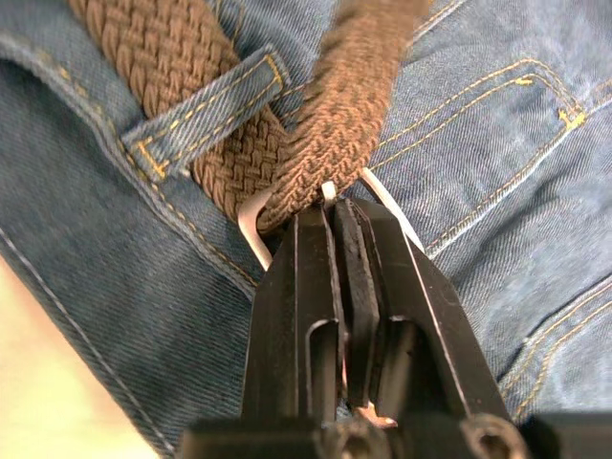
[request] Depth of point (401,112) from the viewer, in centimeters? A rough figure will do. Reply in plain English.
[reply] The estimated depth of point (401,112) from the camera is 13cm.
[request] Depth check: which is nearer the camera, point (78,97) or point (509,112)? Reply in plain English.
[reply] Looking at point (78,97) and point (509,112), the camera sits closer to point (78,97).
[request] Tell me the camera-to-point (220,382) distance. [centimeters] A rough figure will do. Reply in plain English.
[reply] Looking through the camera, point (220,382) is about 10cm away.
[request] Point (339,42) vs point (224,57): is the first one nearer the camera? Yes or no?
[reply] Yes
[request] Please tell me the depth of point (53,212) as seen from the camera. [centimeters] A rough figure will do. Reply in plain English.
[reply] The estimated depth of point (53,212) from the camera is 9cm.
